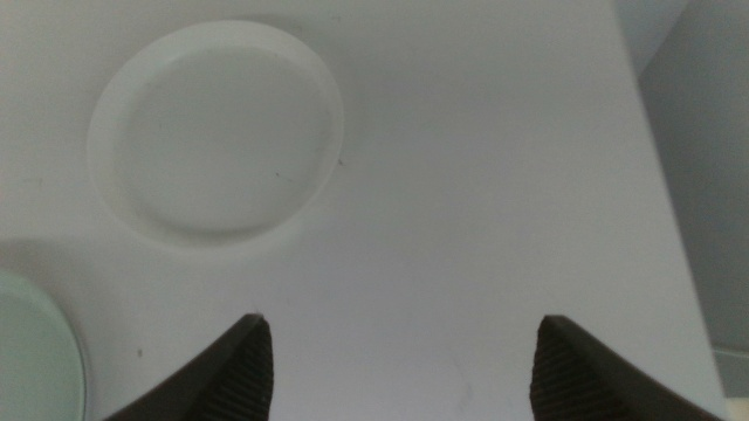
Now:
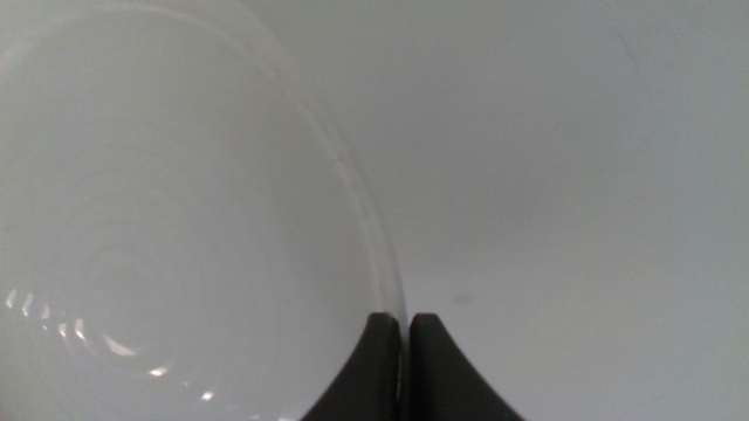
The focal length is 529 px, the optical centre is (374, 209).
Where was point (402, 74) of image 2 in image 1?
[302, 51]
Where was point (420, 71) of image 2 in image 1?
[313, 50]
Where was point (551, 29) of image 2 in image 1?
[381, 29]
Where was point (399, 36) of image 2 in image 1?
[301, 33]
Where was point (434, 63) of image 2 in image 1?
[320, 46]
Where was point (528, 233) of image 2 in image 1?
[376, 128]
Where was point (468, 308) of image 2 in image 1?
[345, 172]
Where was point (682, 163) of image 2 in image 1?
[451, 87]
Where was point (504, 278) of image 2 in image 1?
[365, 153]
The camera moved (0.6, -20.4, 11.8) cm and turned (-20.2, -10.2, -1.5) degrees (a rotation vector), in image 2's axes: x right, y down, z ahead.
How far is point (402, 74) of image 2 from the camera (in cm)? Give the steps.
In image 1: (302, 51)
Lens distortion: small
Corrected for the turn = (302, 51) rotated by (20.2, 10.2, 1.5) degrees = (401, -186)
Disparity in y = -186 − 74 = -260 px
Pixels from centre = -186 − 209 = -395 px
Depth = (focal length × move down − pixels from centre × move ahead) ÷ disparity = (529 × (-20.4) − (-395) × 11.8) ÷ (-260) = (-10791.6 − (-4661)) ÷ (-260) = -6130.6 ÷ (-260) = 23.6 cm
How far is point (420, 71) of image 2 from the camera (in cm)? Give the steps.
In image 1: (313, 50)
Lens distortion: small
Corrected for the turn = (313, 50) rotated by (20.2, 10.2, 1.5) degrees = (414, -188)
Disparity in y = -188 − 71 = -259 px
Pixels from centre = -188 − 209 = -397 px
Depth = (focal length × move down − pixels from centre × move ahead) ÷ disparity = (529 × (-20.4) − (-397) × 11.8) ÷ (-259) = (-10791.6 − (-4684.6)) ÷ (-259) = -6107 ÷ (-259) = 23.6 cm
